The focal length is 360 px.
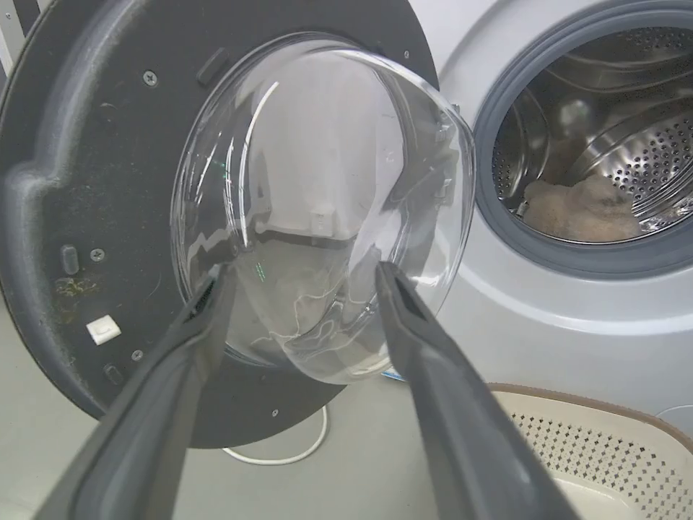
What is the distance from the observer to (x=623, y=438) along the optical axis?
1.726ft

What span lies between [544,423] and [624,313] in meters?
0.20

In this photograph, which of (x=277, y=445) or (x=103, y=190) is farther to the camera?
(x=277, y=445)

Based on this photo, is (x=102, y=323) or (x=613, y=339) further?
(x=613, y=339)

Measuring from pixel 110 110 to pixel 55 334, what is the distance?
0.428ft

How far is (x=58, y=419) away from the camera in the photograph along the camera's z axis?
70.6 centimetres

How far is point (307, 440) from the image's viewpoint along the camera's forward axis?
65.9cm

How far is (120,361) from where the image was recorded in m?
0.21

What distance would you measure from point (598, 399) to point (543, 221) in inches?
12.85

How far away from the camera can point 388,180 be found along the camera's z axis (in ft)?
0.96

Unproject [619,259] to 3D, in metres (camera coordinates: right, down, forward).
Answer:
(0.374, -0.001, 0.511)

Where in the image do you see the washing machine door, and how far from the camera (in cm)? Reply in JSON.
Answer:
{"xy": [88, 180], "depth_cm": 17.8}

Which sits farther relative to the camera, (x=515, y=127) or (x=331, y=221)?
(x=515, y=127)

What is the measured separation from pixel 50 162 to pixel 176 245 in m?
0.08

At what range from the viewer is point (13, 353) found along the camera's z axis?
89.6 cm

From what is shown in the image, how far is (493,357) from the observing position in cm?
62.2

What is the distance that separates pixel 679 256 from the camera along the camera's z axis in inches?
18.55

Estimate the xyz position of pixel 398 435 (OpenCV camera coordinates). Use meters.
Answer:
(0.096, 0.324, 0.667)
